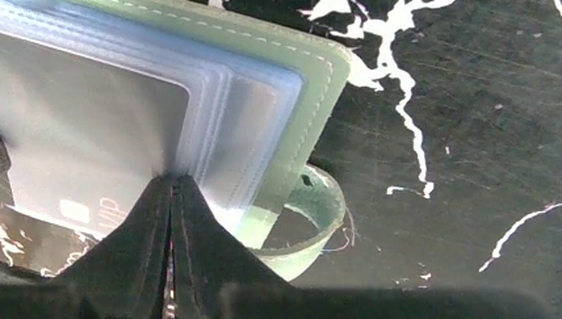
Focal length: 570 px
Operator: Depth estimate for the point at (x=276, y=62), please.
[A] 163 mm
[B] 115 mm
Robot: [B]
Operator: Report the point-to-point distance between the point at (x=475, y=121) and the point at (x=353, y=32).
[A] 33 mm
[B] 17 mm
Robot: [A]
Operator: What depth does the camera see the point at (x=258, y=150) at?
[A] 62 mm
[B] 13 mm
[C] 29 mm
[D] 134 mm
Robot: [D]
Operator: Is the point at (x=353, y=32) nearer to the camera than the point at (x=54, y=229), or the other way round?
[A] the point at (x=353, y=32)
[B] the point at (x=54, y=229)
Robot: [A]
